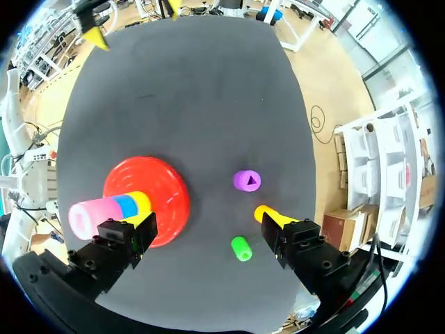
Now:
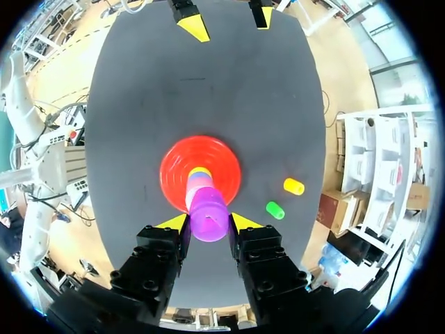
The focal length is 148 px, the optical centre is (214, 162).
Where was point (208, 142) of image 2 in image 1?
[148, 163]
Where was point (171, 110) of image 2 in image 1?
[120, 131]
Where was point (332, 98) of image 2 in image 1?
[327, 113]
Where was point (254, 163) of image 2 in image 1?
[210, 187]
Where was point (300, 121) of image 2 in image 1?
[272, 129]
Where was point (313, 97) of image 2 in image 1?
[289, 98]
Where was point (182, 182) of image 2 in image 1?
hidden
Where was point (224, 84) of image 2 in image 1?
[173, 98]
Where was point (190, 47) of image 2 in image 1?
[145, 66]
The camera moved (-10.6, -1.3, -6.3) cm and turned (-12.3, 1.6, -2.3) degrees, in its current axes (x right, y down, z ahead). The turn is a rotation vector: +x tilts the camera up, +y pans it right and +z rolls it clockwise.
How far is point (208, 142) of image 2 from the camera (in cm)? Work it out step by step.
Match in image 1: (148, 163)
Lens distortion: too large to triangulate
Depth ≈ 28.6 cm
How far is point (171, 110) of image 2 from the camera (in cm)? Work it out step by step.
Match in image 1: (120, 131)
Lens distortion: too large to triangulate
Depth ≈ 29.3 cm
